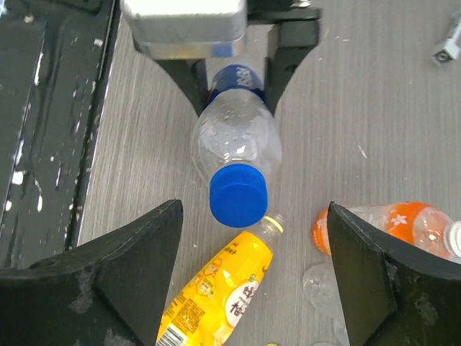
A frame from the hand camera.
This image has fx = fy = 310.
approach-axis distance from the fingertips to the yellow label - 0.011 meters
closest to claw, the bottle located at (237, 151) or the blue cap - The blue cap
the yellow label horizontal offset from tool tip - Left: 0.052 meters
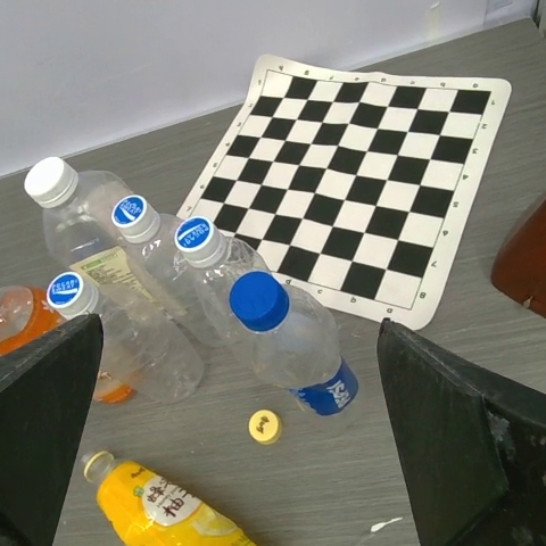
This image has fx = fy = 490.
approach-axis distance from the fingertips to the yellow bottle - 0.020 meters
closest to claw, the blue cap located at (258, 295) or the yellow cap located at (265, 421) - The blue cap
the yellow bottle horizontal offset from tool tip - Left: 0.070 meters
